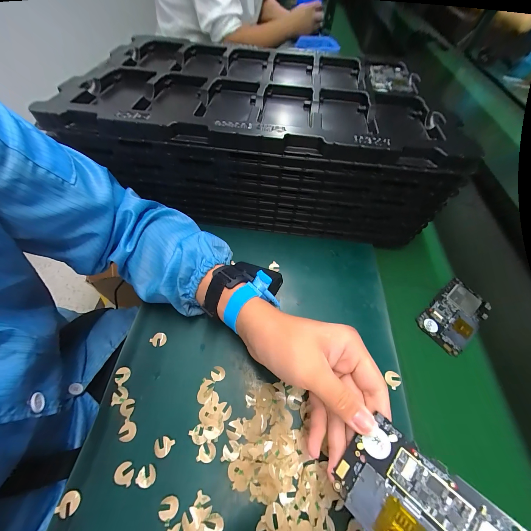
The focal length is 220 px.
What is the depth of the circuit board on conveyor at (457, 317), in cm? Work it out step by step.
Edge pixels: (475, 293), (435, 342)
True size ≈ 9.8 cm
Size in the image = √((475 - 435)² + (342 - 293)²) = 63 px
Depth = focal length · true size / size in the image = 220 · 9.8 / 63 = 34.2 cm
